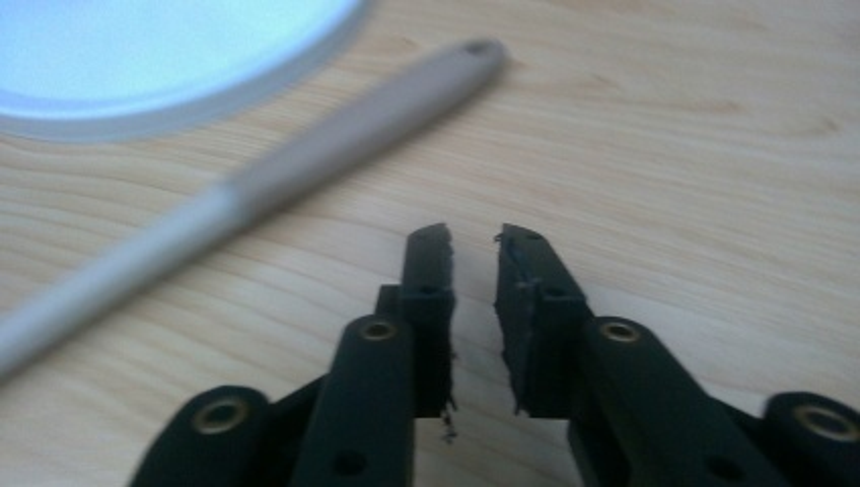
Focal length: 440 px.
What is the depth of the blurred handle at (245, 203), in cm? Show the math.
Physical size ≈ 1.7 cm
Edges: (229, 175), (257, 222)
Size in the image = √((257 - 229)² + (222 - 175)²) = 55 px
Depth = focal length · physical size / size in the image = 440 · 1.7 / 55 = 13.6 cm
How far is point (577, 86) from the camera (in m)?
0.18
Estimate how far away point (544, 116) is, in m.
0.17
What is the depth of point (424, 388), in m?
0.08
